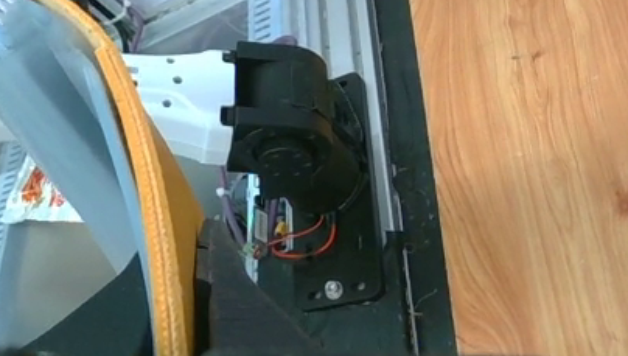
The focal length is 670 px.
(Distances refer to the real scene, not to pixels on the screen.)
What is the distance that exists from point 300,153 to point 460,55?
0.616 ft

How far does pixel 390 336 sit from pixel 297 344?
403 mm

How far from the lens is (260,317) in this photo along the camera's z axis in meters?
0.090

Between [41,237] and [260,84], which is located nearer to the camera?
[260,84]

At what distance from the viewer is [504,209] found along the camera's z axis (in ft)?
1.548

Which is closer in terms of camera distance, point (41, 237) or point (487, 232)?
point (487, 232)

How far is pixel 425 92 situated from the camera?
544mm

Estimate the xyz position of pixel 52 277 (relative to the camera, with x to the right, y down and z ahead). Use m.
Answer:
(-0.274, 0.104, 0.675)

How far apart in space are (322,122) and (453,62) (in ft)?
0.529

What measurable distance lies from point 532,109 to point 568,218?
0.284 ft

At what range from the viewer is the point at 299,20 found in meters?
0.649

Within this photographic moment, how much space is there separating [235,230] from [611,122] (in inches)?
11.58

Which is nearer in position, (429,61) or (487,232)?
(487,232)

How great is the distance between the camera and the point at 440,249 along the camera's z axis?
1.619 feet

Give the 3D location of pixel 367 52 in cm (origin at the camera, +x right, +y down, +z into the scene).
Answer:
(4.5, -11.1, 59.3)

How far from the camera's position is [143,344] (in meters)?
0.079

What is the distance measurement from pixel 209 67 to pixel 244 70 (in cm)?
2.4

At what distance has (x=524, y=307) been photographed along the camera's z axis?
440 millimetres

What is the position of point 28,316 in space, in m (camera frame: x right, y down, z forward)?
(-0.296, 0.144, 0.668)

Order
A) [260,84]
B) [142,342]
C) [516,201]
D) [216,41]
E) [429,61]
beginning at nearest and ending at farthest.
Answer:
[142,342]
[260,84]
[516,201]
[429,61]
[216,41]

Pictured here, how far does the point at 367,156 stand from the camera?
0.535 metres

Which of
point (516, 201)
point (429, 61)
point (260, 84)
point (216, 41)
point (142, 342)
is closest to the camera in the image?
point (142, 342)

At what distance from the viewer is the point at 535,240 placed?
0.454 metres
